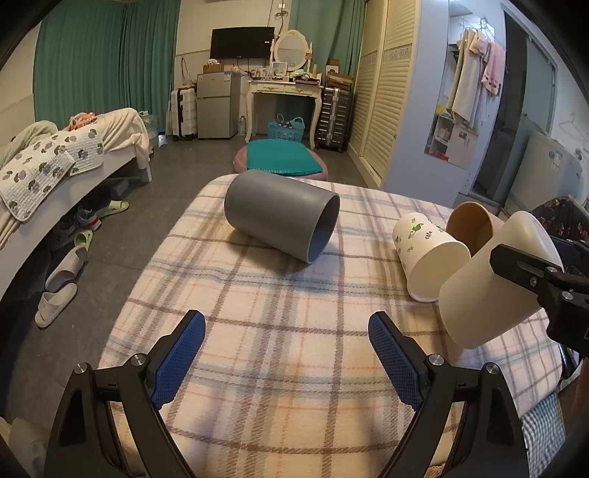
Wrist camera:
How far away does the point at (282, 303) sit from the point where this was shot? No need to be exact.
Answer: 18 cm.
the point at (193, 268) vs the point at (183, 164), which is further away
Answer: The point at (183, 164).
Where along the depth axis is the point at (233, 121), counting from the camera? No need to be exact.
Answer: 224 cm.
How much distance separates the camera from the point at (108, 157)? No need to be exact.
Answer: 90 cm.
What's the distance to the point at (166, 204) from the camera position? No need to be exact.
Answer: 119 cm.
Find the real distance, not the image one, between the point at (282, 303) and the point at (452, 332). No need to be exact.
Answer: 14 cm.
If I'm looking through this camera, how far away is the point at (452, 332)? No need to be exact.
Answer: 13 cm.
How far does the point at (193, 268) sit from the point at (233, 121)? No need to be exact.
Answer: 259 cm.
